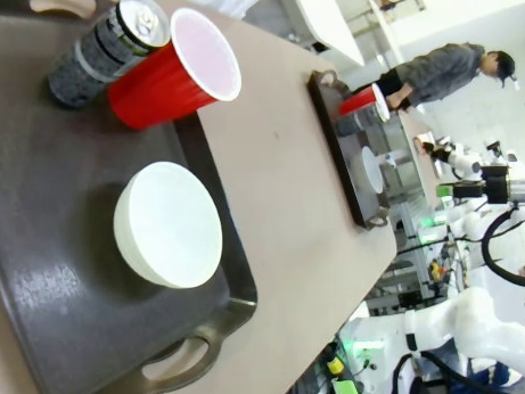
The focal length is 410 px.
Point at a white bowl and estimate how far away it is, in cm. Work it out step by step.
Location: (166, 222)
Edges: (167, 162), (167, 287)
Size in pixels = 287 - 162 = 125 px
Physical size: about 11.2 cm
Distance from the camera = focal length * physical size / size in pixels = 410 * 11.2 / 125 = 36.7 cm
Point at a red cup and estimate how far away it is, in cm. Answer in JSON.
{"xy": [166, 75], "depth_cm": 34.1}
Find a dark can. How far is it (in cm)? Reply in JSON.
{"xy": [101, 54], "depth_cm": 28.2}
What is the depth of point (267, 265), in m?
0.605
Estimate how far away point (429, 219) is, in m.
2.966
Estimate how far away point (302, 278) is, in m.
0.688
